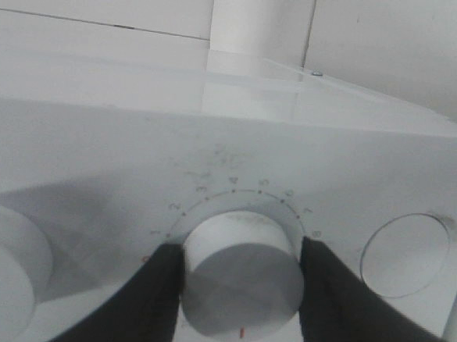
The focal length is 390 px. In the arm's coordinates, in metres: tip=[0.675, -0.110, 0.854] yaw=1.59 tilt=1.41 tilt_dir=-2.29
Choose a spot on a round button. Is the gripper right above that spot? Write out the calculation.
Round button: pixel (244, 284)
Where the gripper would land: (238, 273)
Offset right in the image: about 0.012 m
Offset up in the image: about -0.004 m
Image right, in the arm's axes = (cos(yaw), sin(yaw)) = (cos(1.59), sin(1.59)) = (-0.019, 1.000)
Image up, in the arm's axes = (-sin(yaw), cos(yaw)) = (-1.000, -0.019)
Move = offset right * image right + offset up * image up = 0.012 * (-0.019, 1.000) + (-0.004) * (-1.000, -0.019) = (0.004, 0.012) m
New position = tip + move = (0.675, -0.110) + (0.004, 0.012) = (0.679, -0.098) m
Length of the move = sqrt(0.004^2 + 0.012^2) = 0.013 m
Lined up (within 0.02 m)? 0.013 < 0.02, so yes
